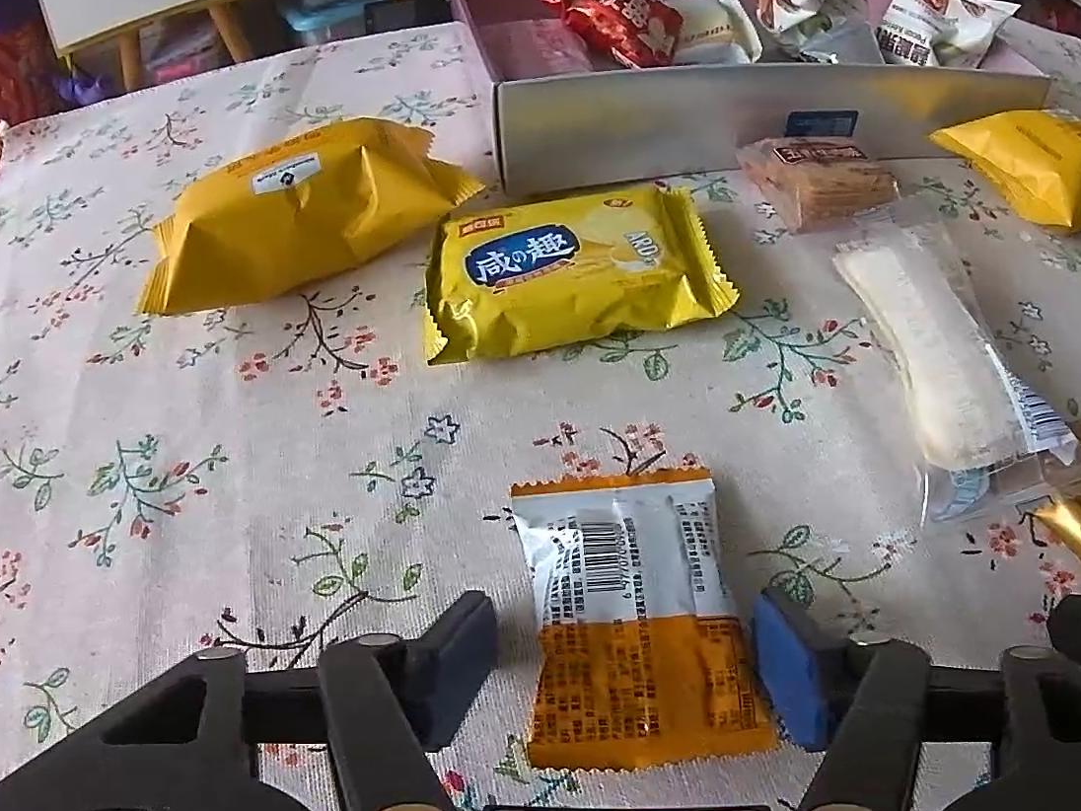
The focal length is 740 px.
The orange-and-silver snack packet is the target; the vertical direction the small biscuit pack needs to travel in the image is down.
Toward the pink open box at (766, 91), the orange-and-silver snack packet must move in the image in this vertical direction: up.
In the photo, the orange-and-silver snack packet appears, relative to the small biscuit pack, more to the left.
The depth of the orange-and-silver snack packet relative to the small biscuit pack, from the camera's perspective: closer.
